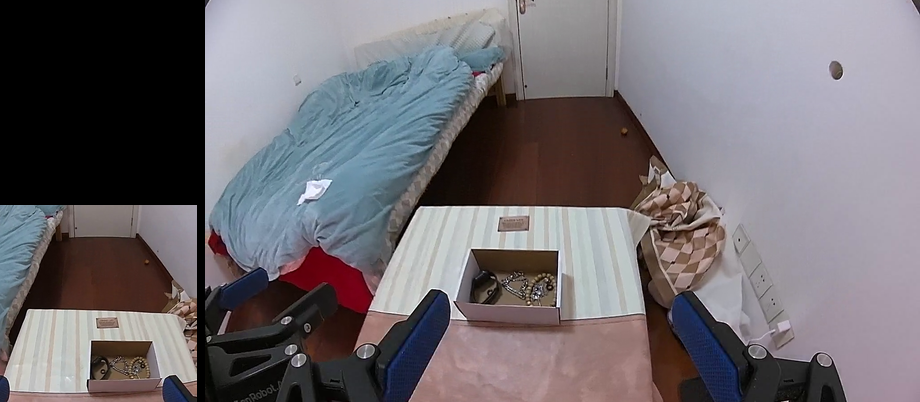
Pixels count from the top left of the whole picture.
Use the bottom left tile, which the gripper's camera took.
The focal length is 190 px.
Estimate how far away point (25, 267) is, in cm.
81.7
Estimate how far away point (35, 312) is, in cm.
69.3
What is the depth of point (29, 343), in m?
0.590
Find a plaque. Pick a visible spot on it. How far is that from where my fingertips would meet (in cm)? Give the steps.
Where the fingertips would meet: pixel (84, 370), depth ≈ 13.1 cm
Plaque: pixel (106, 323), depth ≈ 65.6 cm
Ahead = object depth - fingertip depth = 65.6 - 13.1 = 52.5 cm
Right of the fingertips ≈ 7.7 cm
Down from the fingertips ≈ -2.9 cm
Straight-line distance = √(ahead² + right² + down²) = √(52.5² + 7.7² + (-2.9)²) = 53.1 cm
